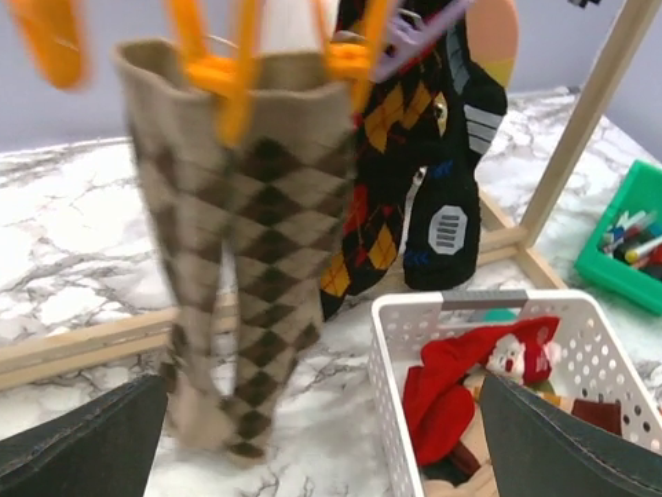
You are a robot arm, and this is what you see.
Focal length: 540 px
- Hey, is the tan argyle socks seen at column 253, row 229 within 20 cm of your fingertips right now? (yes/no)
- yes
- So is the white basket seen at column 398, row 437 left of the fingers, or right of them? Reply in plain English.
- The white basket seen at column 398, row 437? right.
- depth of the white basket seen at column 398, row 437
[cm] Reply in plain English.
- The camera is 40.4 cm from the white basket seen at column 398, row 437.
